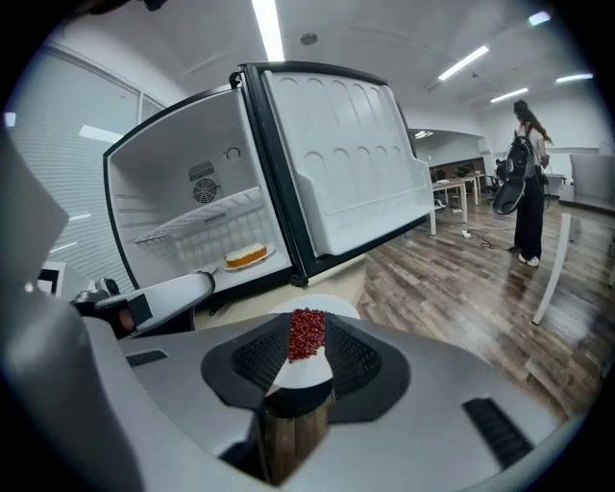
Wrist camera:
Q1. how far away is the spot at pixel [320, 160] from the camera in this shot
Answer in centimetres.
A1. 24.5 cm

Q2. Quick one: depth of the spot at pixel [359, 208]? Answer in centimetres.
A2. 23.3 cm

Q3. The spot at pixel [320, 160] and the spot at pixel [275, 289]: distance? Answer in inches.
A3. 11.3 in

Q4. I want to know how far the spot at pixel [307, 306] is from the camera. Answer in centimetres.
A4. 22.1 cm

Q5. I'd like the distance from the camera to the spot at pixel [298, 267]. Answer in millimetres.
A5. 269 mm

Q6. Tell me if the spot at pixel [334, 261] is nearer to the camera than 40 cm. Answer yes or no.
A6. Yes

